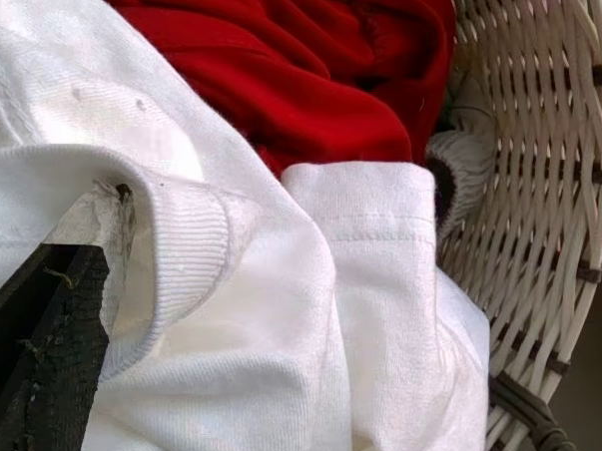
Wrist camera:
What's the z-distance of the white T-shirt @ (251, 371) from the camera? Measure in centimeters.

around 12.8 cm

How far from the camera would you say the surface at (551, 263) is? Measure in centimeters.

around 26.7 cm

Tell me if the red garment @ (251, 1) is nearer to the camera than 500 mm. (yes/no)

yes

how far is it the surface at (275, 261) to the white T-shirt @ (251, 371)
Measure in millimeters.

around 30 mm

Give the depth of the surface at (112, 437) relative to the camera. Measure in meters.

around 0.122 m

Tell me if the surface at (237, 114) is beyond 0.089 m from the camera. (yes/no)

yes

